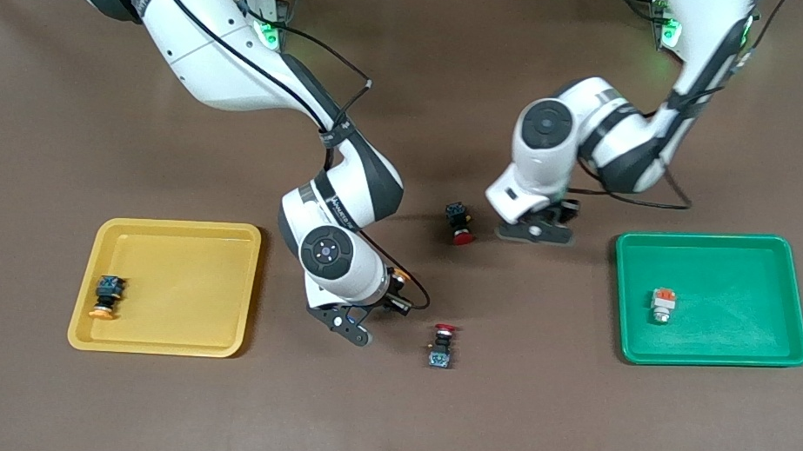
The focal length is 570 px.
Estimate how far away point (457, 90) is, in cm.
124.2
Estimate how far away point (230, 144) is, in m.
1.222
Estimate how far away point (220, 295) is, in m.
1.102
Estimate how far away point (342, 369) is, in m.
1.049
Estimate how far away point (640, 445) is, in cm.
99.5
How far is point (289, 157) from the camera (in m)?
1.208
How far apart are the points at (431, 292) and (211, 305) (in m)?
0.425
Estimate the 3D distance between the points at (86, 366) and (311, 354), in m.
0.418
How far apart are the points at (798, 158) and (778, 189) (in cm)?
9.2
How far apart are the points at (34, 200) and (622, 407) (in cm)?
125.0
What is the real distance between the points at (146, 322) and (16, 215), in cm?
38.6
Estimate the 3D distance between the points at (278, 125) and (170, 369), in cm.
54.3
